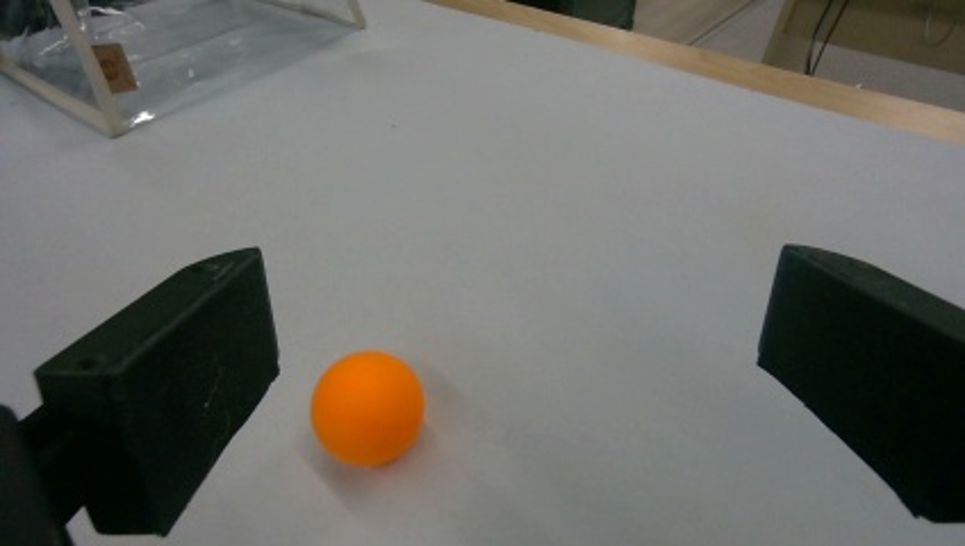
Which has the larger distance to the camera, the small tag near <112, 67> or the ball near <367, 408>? the small tag
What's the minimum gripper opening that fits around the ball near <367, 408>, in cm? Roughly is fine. 4 centimetres
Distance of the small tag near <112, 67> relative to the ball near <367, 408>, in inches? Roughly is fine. 13 inches
